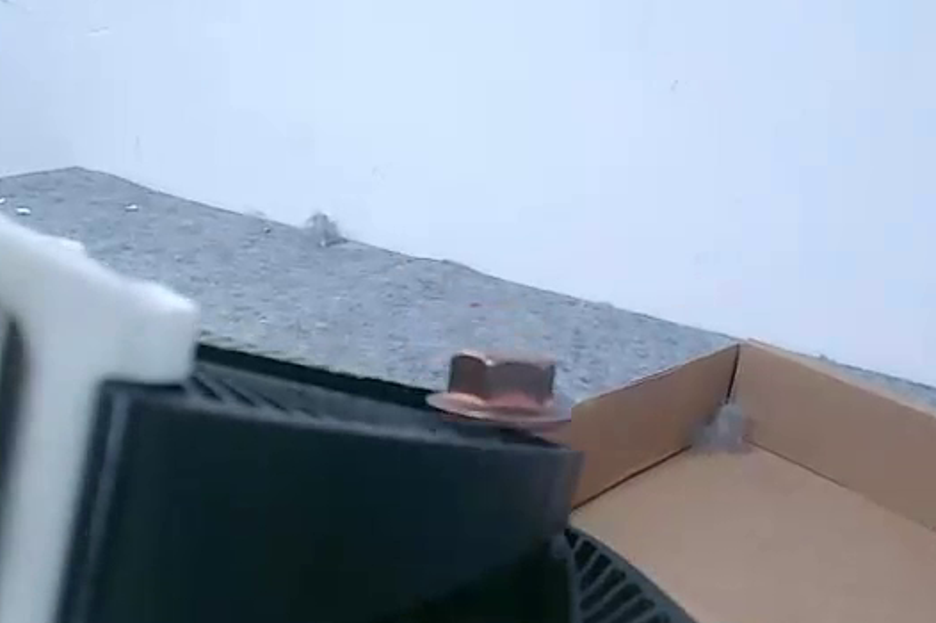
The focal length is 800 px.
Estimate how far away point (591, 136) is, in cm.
44.8
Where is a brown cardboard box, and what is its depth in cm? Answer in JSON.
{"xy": [883, 559], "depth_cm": 25.7}
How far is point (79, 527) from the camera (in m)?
0.069
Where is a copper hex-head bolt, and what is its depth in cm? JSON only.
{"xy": [500, 390], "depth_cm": 12.6}
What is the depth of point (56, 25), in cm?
63.8
